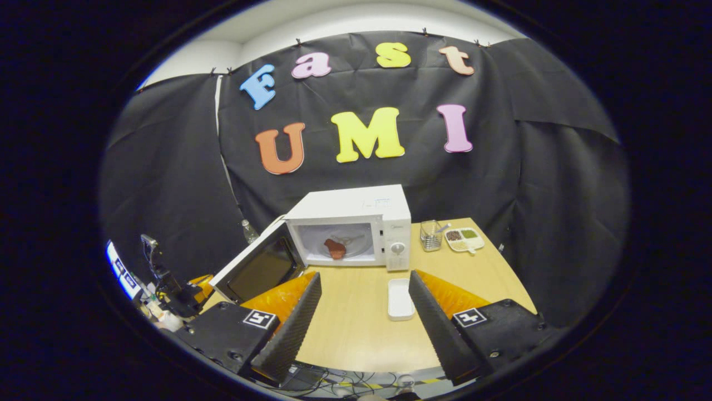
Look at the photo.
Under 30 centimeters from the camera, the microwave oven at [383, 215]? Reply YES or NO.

NO

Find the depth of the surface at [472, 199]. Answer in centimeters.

About 90.0 centimeters

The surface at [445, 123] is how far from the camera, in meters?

About 0.764 meters

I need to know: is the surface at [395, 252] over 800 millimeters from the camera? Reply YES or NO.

NO

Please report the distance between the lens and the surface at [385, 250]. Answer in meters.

About 0.550 meters

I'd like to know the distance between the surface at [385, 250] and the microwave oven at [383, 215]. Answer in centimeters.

About 13.5 centimeters

